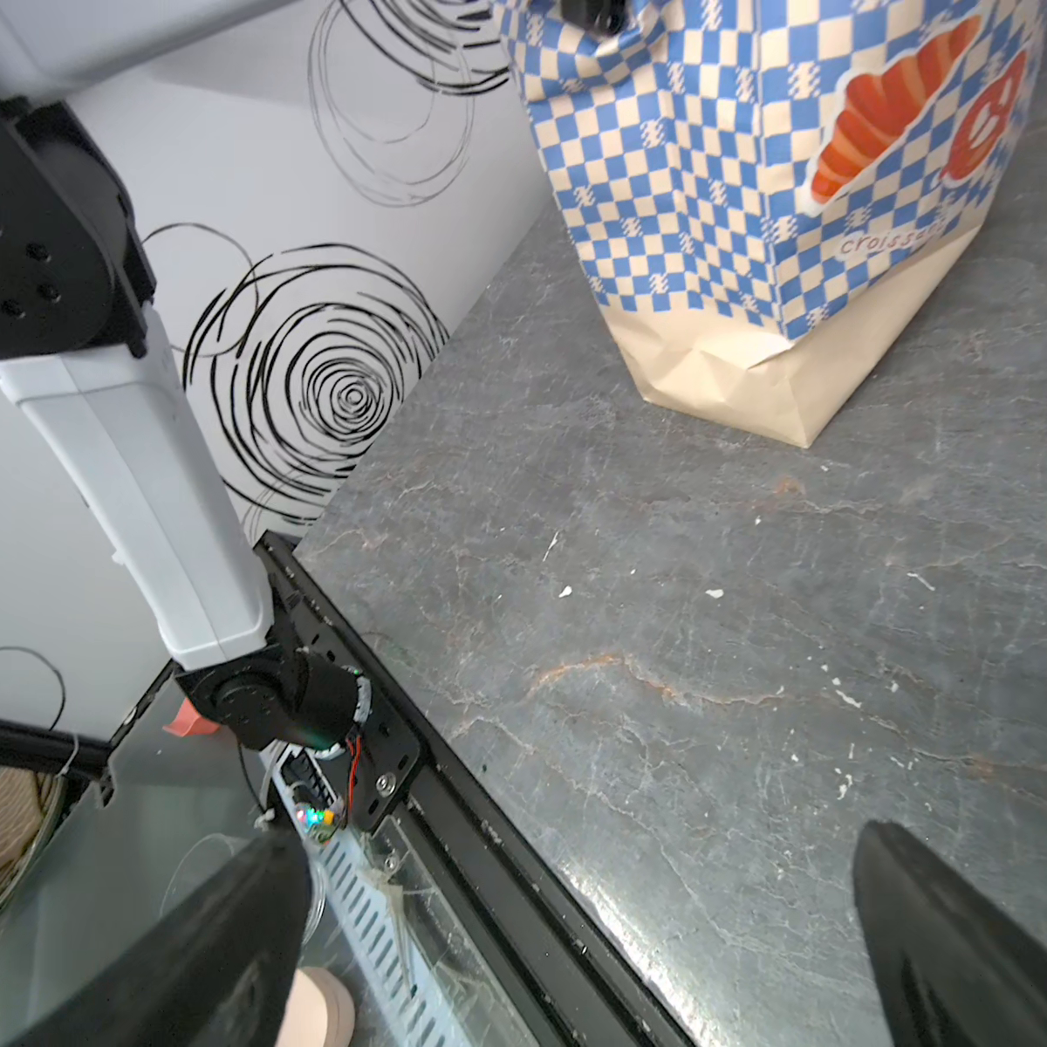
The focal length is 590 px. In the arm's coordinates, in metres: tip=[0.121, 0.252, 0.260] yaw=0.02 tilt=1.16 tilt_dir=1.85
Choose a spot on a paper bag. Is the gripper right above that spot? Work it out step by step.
Paper bag: pixel (712, 180)
Where the gripper would land: (848, 924)
Error right in the picture ≈ 0.041 m, ignoring height (the point only appears left of the landing spot because of the viewpoint)
Error up in the picture ≈ 0.275 m
Picture right, in the arm's axes = (cos(yaw), sin(yaw)) = (cos(0.02), sin(0.02)) = (1.000, 0.020)
Picture up, in the arm's axes = (-sin(yaw), cos(yaw)) = (-0.020, 1.000)
Move = error right × picture right + error up × picture up = 0.041 × (1.000, 0.020) + 0.275 × (-0.020, 1.000) = (0.036, 0.276) m
New position = tip + move = (0.121, 0.252) + (0.036, 0.276) = (0.157, 0.528) m
Distance to move = √(0.036² + 0.276²) = 0.278 m
Lined up (within 0.02 m)? 0.278 ≥ 0.02, so no
